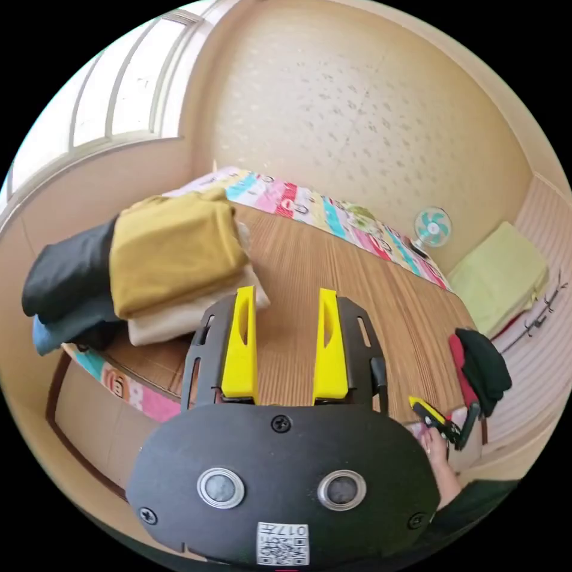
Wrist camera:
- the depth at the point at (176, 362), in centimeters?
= 33.2
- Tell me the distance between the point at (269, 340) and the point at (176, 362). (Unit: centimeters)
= 24.5
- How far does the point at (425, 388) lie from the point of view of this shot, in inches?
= 17.0
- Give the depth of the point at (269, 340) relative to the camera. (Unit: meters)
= 0.432
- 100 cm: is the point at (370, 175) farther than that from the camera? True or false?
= true
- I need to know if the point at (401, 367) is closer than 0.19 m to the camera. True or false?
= false
